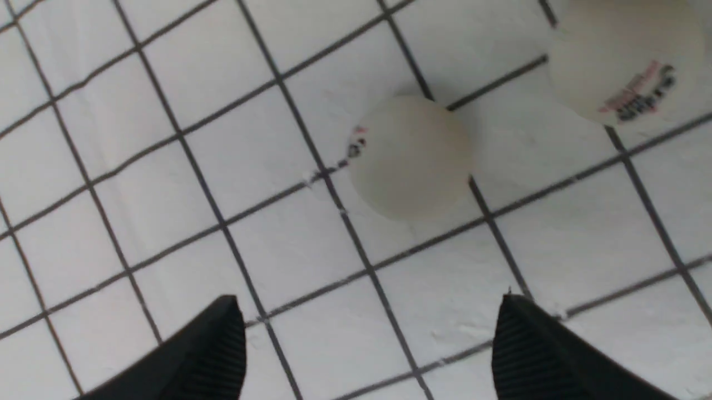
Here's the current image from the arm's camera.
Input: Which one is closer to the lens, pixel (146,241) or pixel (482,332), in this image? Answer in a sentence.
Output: It's pixel (482,332).
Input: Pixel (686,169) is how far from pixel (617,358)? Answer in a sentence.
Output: That's roughly 2.6 inches.
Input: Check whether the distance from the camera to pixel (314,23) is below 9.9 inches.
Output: yep
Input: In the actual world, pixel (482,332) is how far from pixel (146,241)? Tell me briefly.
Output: Roughly 5.4 inches in a straight line.
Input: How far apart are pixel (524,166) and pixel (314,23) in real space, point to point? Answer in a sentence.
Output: I'd say 3.6 inches.
